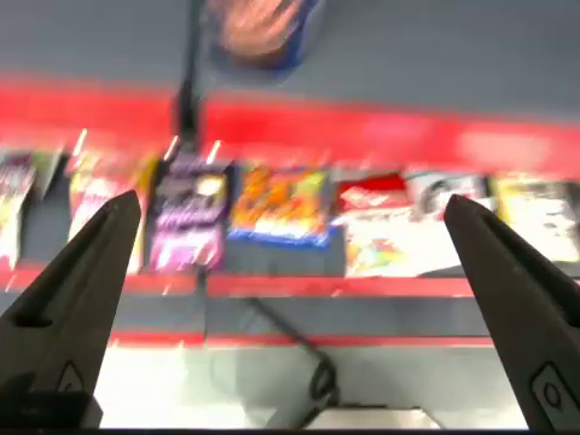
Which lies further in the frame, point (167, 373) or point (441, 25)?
point (167, 373)

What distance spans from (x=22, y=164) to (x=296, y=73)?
53.1 cm

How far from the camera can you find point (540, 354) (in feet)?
0.274

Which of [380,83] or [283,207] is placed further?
[283,207]

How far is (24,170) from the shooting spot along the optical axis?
1.894 ft

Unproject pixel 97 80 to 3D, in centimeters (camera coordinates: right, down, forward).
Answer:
(-11.5, -8.2, 22.8)

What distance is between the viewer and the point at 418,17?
0.305 m

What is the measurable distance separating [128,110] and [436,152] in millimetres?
204

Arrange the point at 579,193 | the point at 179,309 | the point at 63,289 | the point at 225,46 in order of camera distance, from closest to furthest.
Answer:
the point at 63,289, the point at 225,46, the point at 179,309, the point at 579,193

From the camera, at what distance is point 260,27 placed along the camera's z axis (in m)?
0.208

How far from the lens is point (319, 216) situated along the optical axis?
626 millimetres

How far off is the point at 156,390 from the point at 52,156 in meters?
0.540

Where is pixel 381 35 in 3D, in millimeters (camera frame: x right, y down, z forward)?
(64, -130, 287)

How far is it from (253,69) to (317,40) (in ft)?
0.216

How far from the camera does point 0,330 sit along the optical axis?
0.074 m

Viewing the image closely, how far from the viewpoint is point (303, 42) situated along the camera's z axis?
0.775 feet

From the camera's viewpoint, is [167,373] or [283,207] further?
[167,373]

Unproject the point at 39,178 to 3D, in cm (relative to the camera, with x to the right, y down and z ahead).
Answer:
(-38.7, -6.1, 58.1)

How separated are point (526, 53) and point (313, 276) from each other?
0.407m

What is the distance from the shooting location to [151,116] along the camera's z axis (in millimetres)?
239

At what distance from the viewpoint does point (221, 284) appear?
595mm

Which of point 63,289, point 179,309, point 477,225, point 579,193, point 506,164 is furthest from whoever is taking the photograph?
point 579,193

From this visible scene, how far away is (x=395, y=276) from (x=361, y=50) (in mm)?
439
